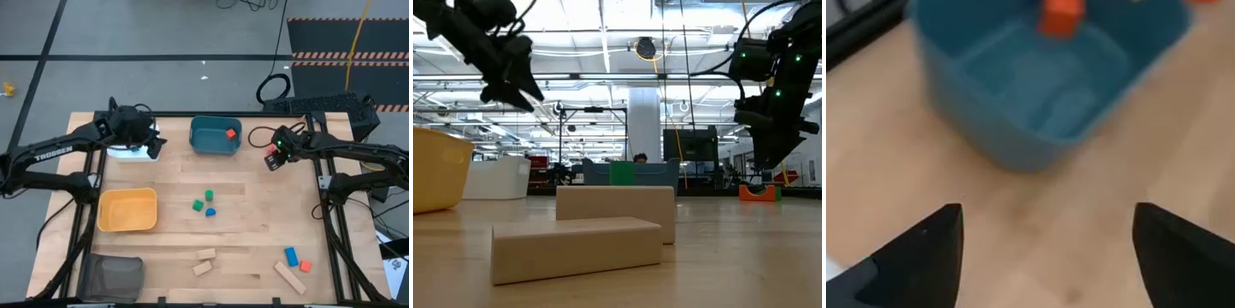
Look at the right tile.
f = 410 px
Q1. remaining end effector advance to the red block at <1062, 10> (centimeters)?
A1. Around 28.4 cm

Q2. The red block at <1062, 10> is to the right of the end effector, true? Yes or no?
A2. Yes

